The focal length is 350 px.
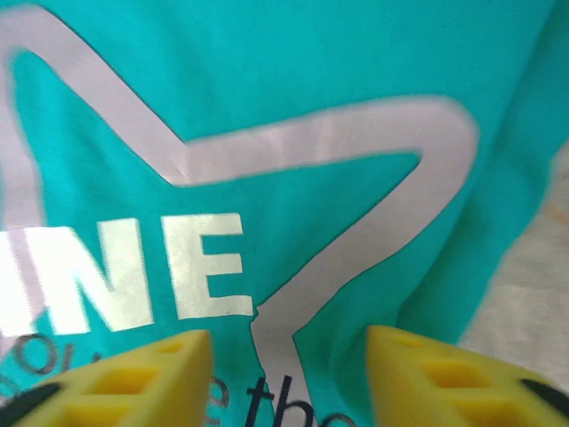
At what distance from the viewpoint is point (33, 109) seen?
9.3 centimetres

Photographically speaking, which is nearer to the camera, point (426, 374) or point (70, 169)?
point (426, 374)

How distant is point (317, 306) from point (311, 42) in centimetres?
7.4

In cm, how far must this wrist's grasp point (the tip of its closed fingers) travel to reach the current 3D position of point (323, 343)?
1.4

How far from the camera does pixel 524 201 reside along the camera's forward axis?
0.10 m

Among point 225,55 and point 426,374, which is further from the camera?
point 225,55

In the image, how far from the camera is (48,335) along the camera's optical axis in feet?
0.34

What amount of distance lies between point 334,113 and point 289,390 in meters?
0.09

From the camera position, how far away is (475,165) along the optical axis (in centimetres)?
9.6

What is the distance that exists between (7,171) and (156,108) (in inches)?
1.77

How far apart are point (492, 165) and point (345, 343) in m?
0.07

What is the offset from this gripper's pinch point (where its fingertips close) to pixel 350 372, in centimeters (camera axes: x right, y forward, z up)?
(1.8, 0.8, -1.1)

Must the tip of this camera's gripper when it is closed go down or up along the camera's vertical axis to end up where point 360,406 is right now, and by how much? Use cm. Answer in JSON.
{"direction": "down", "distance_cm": 2.1}

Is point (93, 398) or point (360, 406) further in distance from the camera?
point (360, 406)

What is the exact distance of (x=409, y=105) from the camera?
0.10 metres

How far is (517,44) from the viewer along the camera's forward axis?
0.09 meters

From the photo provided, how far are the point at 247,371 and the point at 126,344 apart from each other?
38 mm

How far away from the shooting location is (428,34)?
91 mm

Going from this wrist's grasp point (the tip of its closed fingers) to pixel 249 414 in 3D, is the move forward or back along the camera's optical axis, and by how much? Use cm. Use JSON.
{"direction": "forward", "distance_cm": 1.8}

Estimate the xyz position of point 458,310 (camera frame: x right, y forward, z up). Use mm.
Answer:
(52, 104, -29)

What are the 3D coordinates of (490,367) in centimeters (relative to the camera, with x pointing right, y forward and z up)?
(4.0, 6.7, -3.0)

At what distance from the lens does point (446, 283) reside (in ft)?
0.34

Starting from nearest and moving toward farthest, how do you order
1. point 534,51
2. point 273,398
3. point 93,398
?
point 93,398, point 534,51, point 273,398

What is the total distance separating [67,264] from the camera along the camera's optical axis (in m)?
0.10

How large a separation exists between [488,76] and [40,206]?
0.418 feet

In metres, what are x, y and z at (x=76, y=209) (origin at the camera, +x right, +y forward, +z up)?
(-0.059, 0.097, 0.001)

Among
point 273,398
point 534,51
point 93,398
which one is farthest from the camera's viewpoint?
point 273,398
